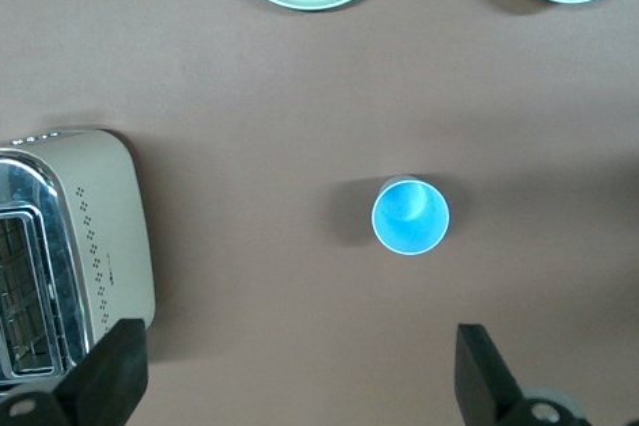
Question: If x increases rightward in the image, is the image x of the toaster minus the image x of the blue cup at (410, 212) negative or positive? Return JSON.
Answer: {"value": "negative"}

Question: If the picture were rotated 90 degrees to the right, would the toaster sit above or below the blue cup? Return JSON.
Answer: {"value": "above"}

